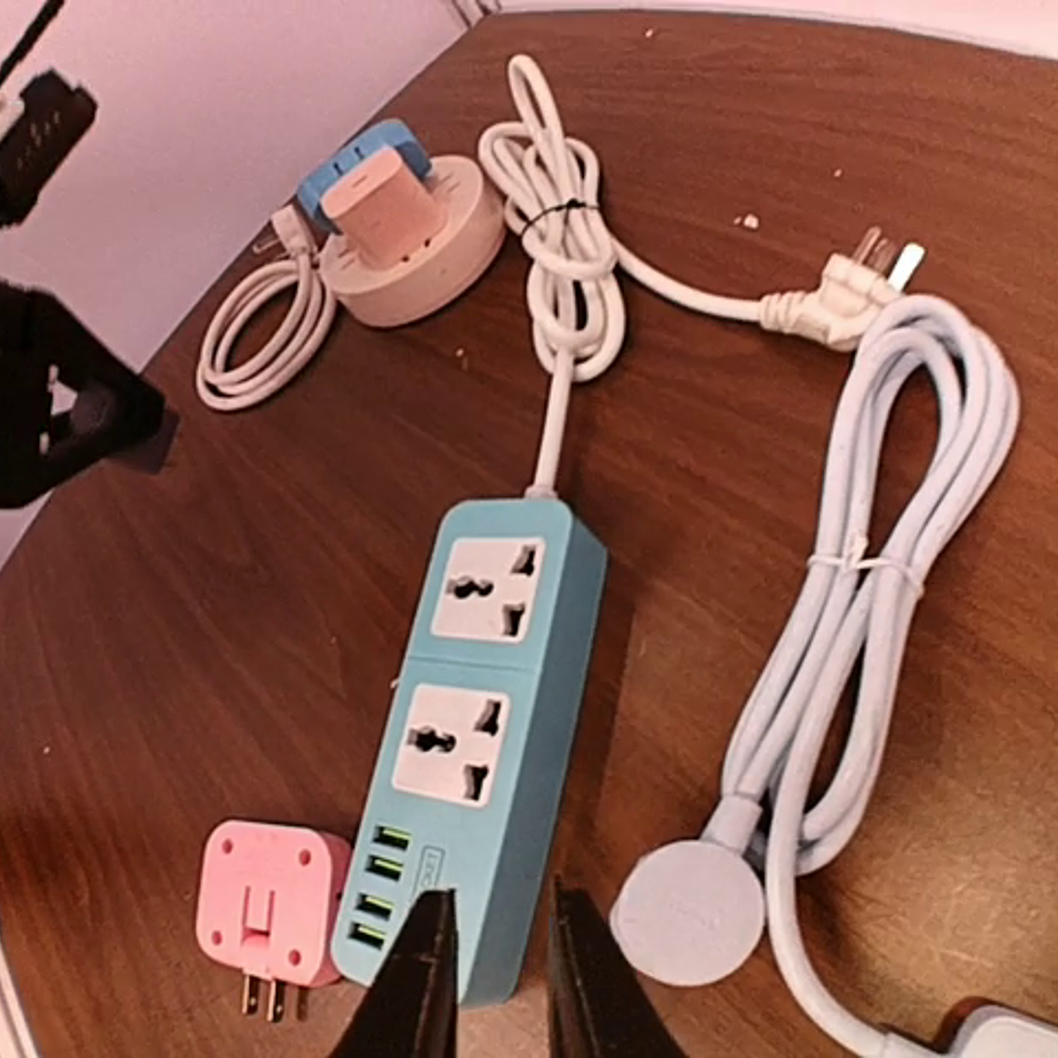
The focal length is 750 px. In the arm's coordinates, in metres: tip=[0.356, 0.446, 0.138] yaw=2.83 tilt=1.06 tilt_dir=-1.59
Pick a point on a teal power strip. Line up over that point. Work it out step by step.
Teal power strip: pixel (470, 770)
Going straight down, the gripper lands at: (668, 928)
Gap right in the image ≈ -0.056 m
Gap up in the image ≈ 0.050 m
Image right, in the arm's axes = (cos(yaw), sin(yaw)) = (cos(2.83), sin(2.83)) = (-0.952, 0.307)
Image up, in the arm's axes = (-sin(yaw), cos(yaw)) = (-0.307, -0.952)
Move = gap right × image right + gap up × image up = -0.056 × (-0.952, 0.307) + 0.050 × (-0.307, -0.952) = (0.038, -0.065) m
Target = tip + move = (0.356, 0.446) + (0.038, -0.065) = (0.394, 0.381) m
Length of the move = √(0.038² + (-0.065)²) = 0.075 m
Lined up already (within 0.02 m)? 0.075 ≥ 0.02, so no
